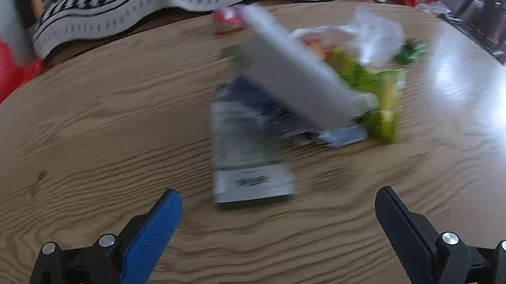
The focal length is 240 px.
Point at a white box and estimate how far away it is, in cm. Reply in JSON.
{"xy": [299, 73], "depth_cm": 15.7}
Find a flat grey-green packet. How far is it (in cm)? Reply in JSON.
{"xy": [250, 150], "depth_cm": 20.1}
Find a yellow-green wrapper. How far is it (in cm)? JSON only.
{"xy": [381, 100], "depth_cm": 20.7}
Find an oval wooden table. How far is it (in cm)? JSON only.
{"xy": [80, 119], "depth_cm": 23.4}
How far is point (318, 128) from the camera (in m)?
0.191
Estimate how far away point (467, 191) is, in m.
0.184
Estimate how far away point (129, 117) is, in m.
0.239
